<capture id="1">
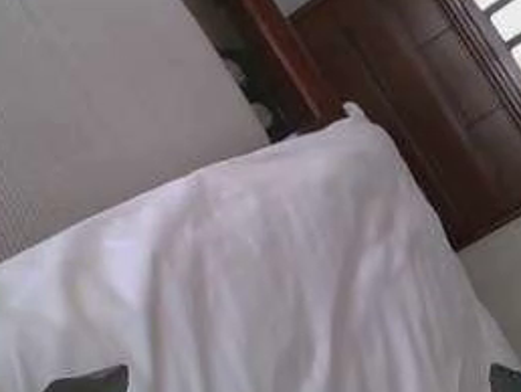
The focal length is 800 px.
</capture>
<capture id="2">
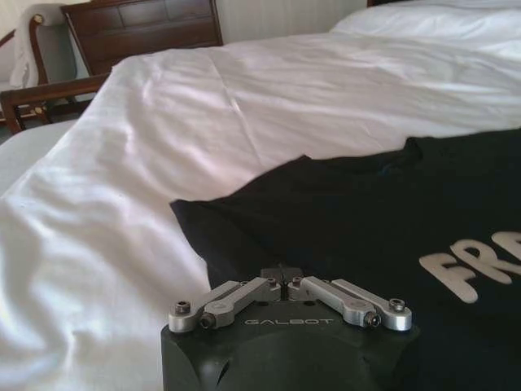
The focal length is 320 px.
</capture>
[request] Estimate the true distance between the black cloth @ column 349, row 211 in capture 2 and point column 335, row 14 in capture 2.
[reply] roughly 3.53 metres
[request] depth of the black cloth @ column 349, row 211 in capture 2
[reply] It's 0.33 metres away.
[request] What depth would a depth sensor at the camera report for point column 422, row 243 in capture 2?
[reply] Its depth is about 0.28 metres.
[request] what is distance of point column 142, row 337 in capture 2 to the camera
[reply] 0.23 metres or so.
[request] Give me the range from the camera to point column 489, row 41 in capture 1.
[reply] Approximately 3.29 metres.
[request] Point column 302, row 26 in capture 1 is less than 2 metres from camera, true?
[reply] no
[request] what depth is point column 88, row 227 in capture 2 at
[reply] Around 0.35 metres.
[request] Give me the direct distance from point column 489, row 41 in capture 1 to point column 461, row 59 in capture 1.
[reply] Roughly 0.33 metres in a straight line.
